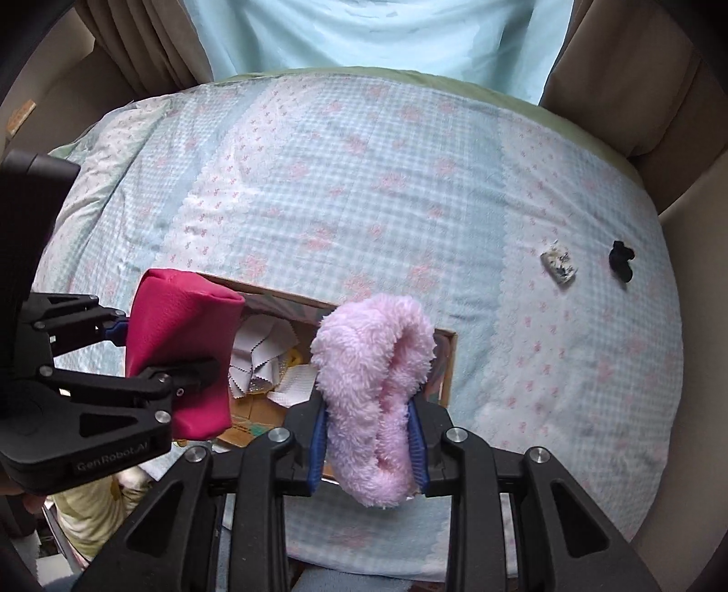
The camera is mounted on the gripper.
Given the surface at x=171, y=263 and the surface at x=543, y=431, the farther one from the lens is the surface at x=171, y=263.
The scene depth at the surface at x=485, y=99 is 18.7 inches.
The distance from the surface at x=337, y=289 to the surface at x=597, y=281 is 17.5 inches.
The distance between the lens and the surface at x=434, y=144 is 17.3 inches.
Taking depth into account, the surface at x=543, y=431 and the surface at x=171, y=263 are 25.9 inches apart.
By my estimate, the surface at x=589, y=387 is 12.5 inches from the camera.
